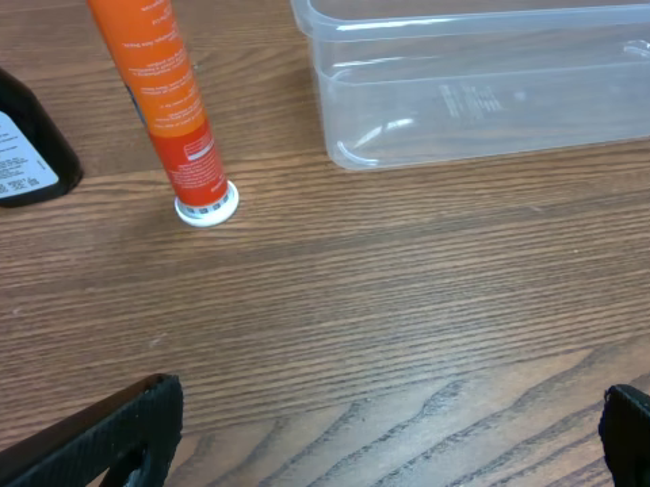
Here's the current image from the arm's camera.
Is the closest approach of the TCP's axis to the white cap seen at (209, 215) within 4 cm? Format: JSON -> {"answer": false}
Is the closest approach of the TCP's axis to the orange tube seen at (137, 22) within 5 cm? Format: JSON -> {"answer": false}
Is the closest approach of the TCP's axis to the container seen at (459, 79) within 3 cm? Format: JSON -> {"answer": false}
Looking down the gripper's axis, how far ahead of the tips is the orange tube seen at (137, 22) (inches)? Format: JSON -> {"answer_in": 4.1}
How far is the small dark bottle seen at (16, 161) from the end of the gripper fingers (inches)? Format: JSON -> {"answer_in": 9.5}
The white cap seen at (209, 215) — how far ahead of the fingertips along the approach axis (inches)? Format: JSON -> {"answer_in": 5.9}
